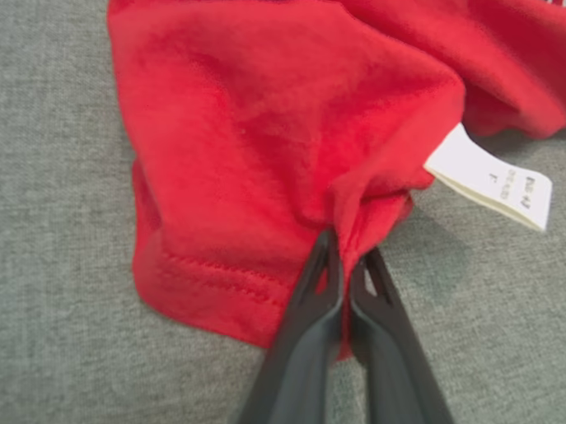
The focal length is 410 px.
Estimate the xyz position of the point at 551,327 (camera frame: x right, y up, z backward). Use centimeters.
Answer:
(8.5, -3.7, -11.7)

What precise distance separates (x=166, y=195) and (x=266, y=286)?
0.104ft

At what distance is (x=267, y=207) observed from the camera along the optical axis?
10.1cm

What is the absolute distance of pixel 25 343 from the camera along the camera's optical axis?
3.50 inches

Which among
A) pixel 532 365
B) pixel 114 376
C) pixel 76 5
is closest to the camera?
pixel 114 376

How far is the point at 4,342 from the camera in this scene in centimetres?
8.8

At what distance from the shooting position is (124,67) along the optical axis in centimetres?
10.7

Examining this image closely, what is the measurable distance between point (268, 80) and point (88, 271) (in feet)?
0.20

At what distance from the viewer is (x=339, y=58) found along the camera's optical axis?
0.320 ft

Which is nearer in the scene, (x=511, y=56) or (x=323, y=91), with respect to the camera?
(x=323, y=91)

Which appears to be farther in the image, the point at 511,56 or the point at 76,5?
the point at 76,5

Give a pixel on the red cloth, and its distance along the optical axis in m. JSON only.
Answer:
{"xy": [268, 138], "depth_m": 0.101}

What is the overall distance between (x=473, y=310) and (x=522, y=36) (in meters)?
0.09

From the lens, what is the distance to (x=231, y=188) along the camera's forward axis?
10.1cm

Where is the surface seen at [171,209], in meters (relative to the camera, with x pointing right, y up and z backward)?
(-0.026, 0.001, -0.097)

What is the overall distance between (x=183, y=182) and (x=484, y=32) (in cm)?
9.5

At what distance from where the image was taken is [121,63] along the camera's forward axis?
0.11 meters

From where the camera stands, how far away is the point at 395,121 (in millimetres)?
101
